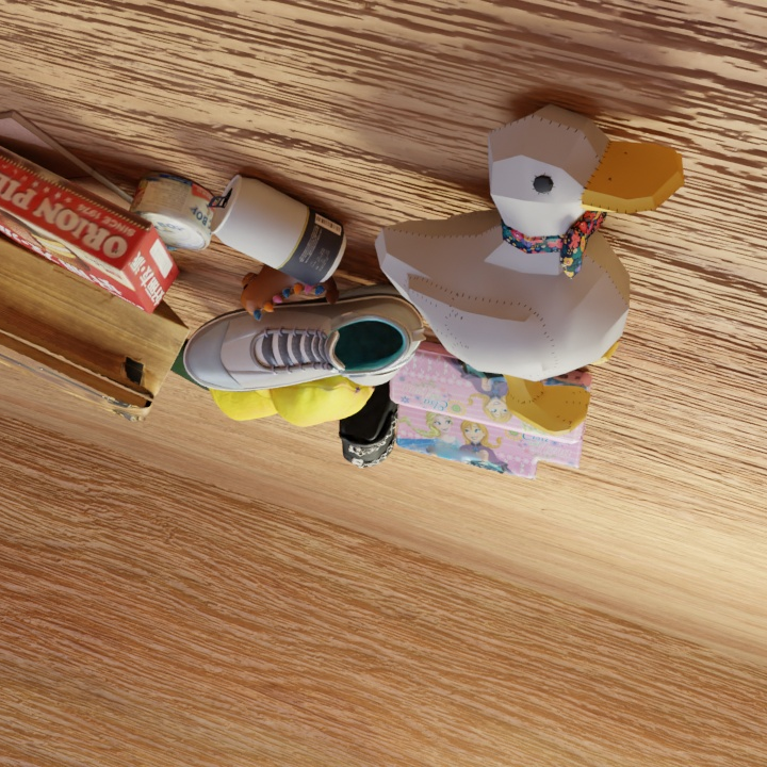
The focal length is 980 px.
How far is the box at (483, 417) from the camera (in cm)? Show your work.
Endpoints: (391, 393), (583, 430)
Actual size ~ 22.8 cm
Apparent size = sqrt((583 - 391)**2 + (430 - 393)**2) = 196 px
Depth = focal length * actual size / apparent size = 980 * 22.8 / 196 = 114.0 cm
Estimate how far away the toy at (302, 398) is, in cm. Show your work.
Endpoints: (216, 405), (373, 388)
Actual size ~ 19.2 cm
Apparent size = sqrt((373 - 216)**2 + (405 - 388)**2) = 158 px
Depth = focal length * actual size / apparent size = 980 * 19.2 / 158 = 119.1 cm
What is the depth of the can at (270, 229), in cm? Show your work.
Endpoints: (211, 198), (339, 265)
Actual size ~ 13.0 cm
Apparent size = sqrt((339 - 211)**2 + (265 - 198)**2) = 144 px
Depth = focal length * actual size / apparent size = 980 * 13.0 / 144 = 88.5 cm
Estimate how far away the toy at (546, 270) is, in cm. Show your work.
Endpoints: (642, 142), (527, 426)
Actual size ~ 22.5 cm
Apparent size = sqrt((642 - 527)**2 + (426 - 142)**2) = 306 px
Depth = focal length * actual size / apparent size = 980 * 22.5 / 306 = 72.1 cm
